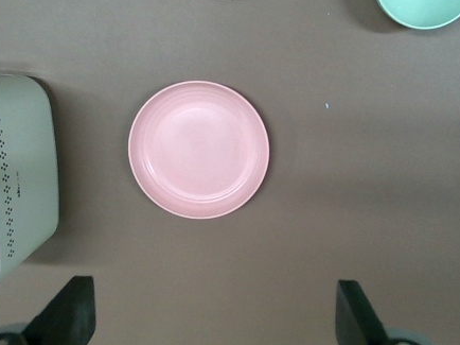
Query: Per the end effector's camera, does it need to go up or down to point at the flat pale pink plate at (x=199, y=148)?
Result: up
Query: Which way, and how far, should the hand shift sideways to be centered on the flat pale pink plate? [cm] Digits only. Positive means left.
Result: 5.2
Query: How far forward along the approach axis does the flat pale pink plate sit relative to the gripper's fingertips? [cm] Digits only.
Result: 44.0
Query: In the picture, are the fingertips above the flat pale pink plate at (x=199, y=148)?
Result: no
